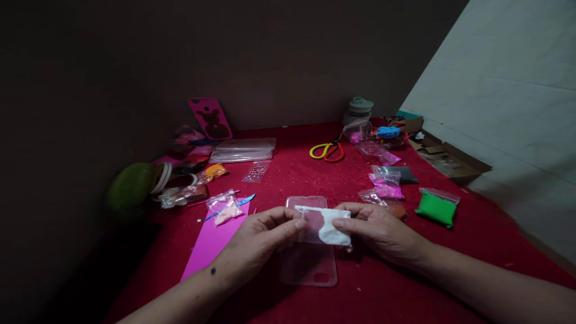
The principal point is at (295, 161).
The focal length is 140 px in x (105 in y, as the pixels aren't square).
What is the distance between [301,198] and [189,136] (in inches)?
17.32

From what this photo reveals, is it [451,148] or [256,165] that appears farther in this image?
[451,148]

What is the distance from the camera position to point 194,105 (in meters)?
0.40

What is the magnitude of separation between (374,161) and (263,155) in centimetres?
28.7

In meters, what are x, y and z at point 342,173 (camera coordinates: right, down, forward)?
(0.108, 0.038, 0.331)

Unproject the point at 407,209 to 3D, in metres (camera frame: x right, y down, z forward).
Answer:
(0.202, 0.115, 0.258)

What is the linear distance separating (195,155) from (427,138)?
1851 millimetres

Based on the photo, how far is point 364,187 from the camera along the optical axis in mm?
298

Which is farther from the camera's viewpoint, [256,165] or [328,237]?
[256,165]

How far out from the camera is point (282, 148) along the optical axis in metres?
0.42

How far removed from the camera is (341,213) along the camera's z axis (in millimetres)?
195

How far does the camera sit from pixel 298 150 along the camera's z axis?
16.05 inches

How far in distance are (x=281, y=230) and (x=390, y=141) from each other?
0.38 metres

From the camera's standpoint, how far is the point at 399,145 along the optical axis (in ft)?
1.20

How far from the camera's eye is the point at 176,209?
0.29 metres

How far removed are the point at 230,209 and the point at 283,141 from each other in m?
0.28

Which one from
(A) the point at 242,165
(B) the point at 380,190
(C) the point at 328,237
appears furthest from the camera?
(A) the point at 242,165

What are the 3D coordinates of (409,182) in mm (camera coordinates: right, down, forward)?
(236, 58, 295)

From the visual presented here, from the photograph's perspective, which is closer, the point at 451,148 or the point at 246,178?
the point at 246,178

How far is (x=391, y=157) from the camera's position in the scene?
1.164ft

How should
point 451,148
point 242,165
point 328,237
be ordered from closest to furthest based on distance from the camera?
point 328,237, point 242,165, point 451,148

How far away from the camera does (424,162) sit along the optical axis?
34.8 centimetres

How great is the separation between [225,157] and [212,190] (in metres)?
0.12
